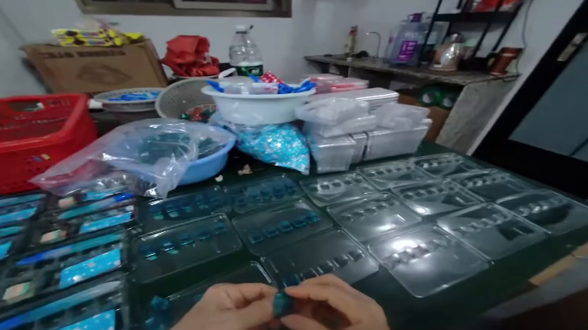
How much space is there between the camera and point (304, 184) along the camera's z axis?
54.8 cm

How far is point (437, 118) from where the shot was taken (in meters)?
1.434

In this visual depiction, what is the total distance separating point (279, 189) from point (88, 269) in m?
0.352

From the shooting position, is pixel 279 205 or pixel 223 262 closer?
pixel 223 262

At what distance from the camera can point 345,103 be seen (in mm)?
601

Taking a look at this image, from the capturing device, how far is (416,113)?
647mm

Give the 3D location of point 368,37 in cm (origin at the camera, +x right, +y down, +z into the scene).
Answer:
(55.5, -127.8, 193.0)

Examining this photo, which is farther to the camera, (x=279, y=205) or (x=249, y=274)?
(x=279, y=205)

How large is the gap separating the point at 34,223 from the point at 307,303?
1.747ft

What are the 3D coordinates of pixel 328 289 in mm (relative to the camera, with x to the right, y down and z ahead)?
(30, 147, 201)

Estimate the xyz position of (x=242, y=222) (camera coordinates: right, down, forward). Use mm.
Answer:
(-94, 139, 429)

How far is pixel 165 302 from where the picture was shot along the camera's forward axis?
284mm

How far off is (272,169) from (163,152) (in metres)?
0.250

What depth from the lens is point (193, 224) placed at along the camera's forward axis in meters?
0.427

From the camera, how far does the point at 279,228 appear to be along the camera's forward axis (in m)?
0.411

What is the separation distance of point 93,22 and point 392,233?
1424 millimetres

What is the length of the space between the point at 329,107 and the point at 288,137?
13.2 centimetres

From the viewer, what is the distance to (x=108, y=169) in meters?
0.433

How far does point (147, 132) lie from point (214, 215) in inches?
9.11

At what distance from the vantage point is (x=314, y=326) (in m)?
0.184
